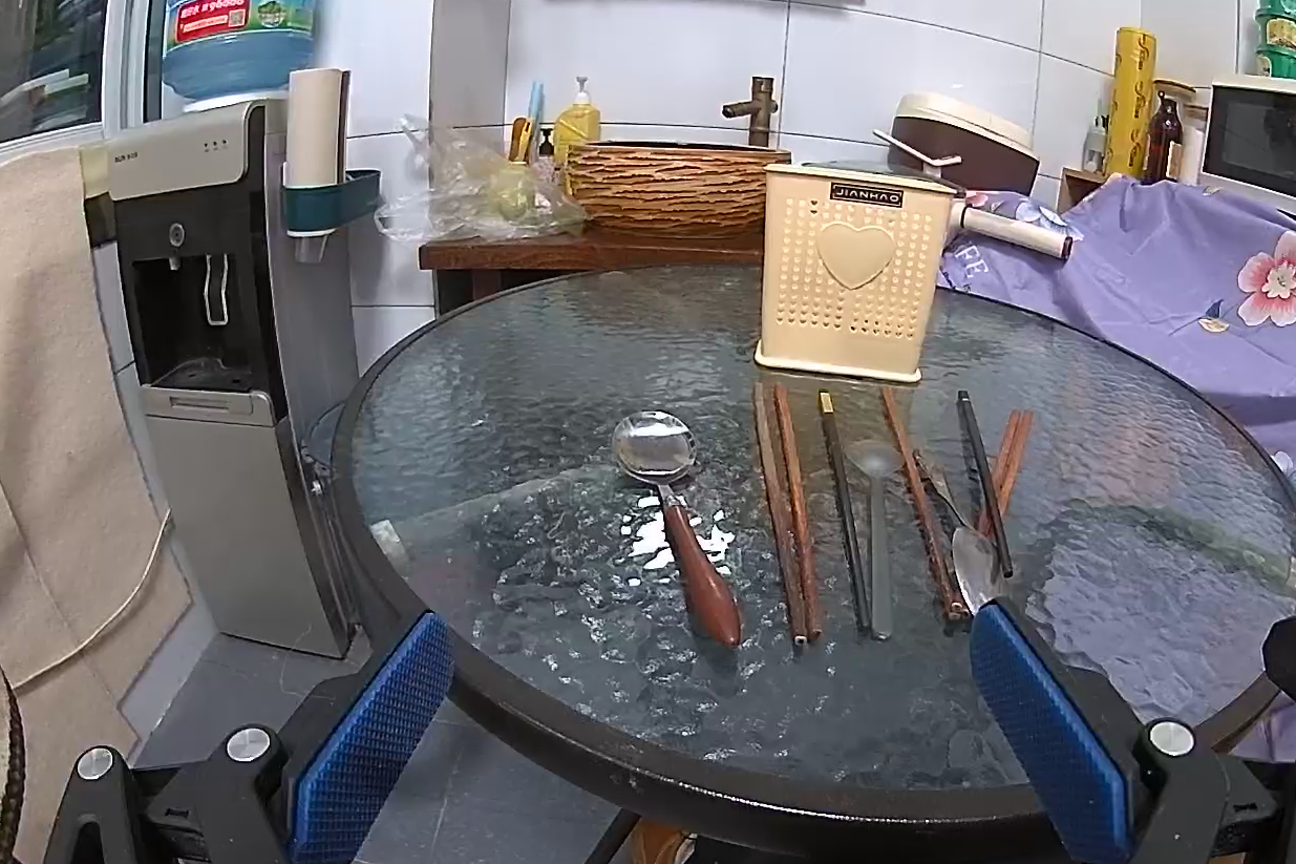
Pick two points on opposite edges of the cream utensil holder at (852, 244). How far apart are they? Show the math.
Physical size ≈ 13.0 cm
Edge pixels: (764, 262), (935, 281)
Size in the image = √((935 − 764)² + (281 − 262)²) = 172 px
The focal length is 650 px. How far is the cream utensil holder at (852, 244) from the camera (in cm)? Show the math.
Distance from the camera = focal length × physical size / size in the image = 650 × 13.0 / 172 = 49.1 cm
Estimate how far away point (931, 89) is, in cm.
122.0
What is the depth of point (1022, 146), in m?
1.076
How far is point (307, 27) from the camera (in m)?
0.709
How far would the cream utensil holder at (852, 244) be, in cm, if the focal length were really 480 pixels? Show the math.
Distance from the camera = focal length × physical size / size in the image = 480 × 13.0 / 172 = 36.3 cm
